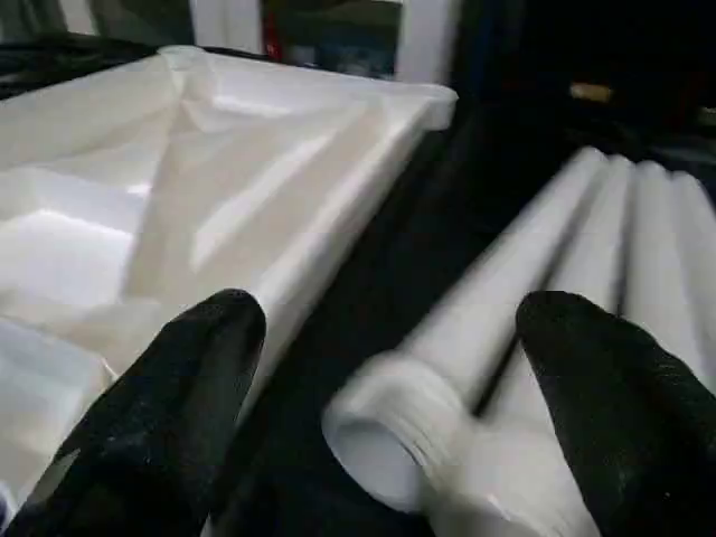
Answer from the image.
Question: distance camera the point at (x=562, y=368)
(in mm)
Answer: 80 millimeters

Question: How far does the camera sit from the point at (x=582, y=368)? (in mm)
Answer: 75 millimeters

Question: distance camera the point at (x=557, y=370)
(in mm)
Answer: 82 millimeters

Question: Estimate depth: the point at (x=181, y=431). (in mm)
Answer: 62 millimeters

Question: What distance is the point at (x=219, y=365) from the camera at? (in mm)
Answer: 75 millimeters

Question: Depth estimate for the point at (x=558, y=394), please. (in mm)
Answer: 82 millimeters

Question: Range to the point at (x=633, y=207)? (in mm)
Answer: 353 millimeters

Question: How much is the distance from the point at (x=562, y=368) to the point at (x=558, y=394)? (in mm)
Answer: 5 millimeters

